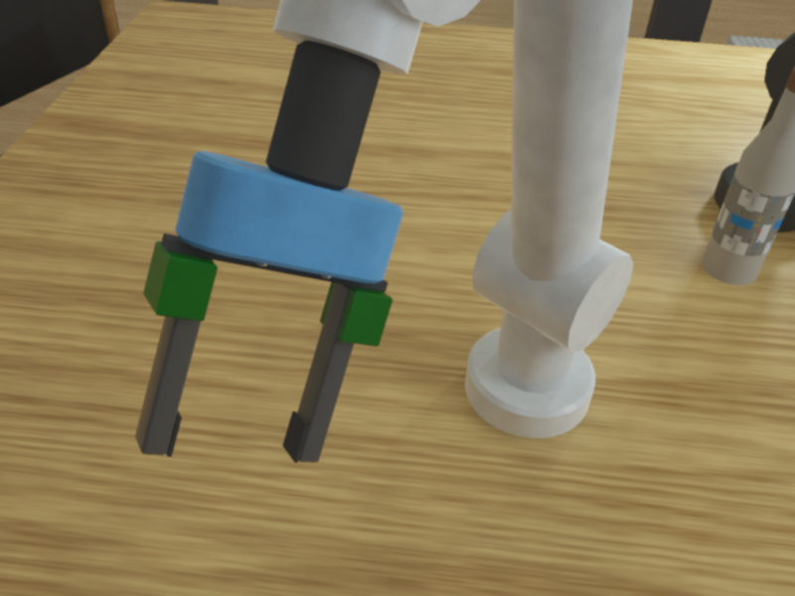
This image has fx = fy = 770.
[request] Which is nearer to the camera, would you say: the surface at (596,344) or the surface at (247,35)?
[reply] The surface at (596,344).
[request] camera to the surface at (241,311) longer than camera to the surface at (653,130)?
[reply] Nope.
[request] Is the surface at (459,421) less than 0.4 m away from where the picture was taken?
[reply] Nope.
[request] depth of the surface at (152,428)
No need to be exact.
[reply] 0.37 m.
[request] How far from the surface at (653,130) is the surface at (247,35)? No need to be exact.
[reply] 0.68 m.
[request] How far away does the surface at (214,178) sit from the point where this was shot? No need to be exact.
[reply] 0.34 m.
